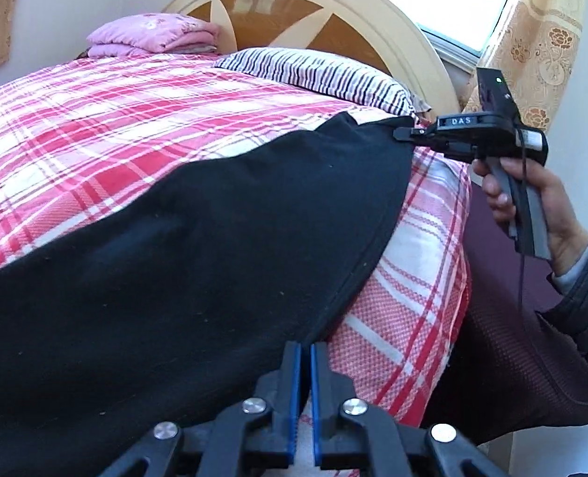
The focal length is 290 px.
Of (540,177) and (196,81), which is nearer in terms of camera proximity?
(540,177)

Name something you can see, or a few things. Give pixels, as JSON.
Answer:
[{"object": "wooden headboard", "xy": [314, 14]}]

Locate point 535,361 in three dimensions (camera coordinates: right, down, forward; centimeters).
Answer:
(20.9, 9.7, 16.3)

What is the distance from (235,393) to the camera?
10.2 centimetres

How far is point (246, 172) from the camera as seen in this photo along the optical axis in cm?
19.8

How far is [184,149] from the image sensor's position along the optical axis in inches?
9.75

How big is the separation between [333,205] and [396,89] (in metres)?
0.635

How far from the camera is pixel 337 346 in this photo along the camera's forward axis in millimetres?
138

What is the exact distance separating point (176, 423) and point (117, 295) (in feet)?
0.212

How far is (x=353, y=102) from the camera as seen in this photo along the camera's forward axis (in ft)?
2.147

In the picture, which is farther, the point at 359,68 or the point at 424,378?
the point at 359,68

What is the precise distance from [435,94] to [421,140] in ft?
2.316

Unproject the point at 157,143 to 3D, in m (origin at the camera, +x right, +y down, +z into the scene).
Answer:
(-0.137, -0.100, 0.256)

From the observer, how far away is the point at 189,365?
107 millimetres

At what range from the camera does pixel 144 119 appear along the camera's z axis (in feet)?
1.078

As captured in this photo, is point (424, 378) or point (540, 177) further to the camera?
point (540, 177)

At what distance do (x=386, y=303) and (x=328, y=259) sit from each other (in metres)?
0.044

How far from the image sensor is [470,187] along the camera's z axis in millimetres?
337
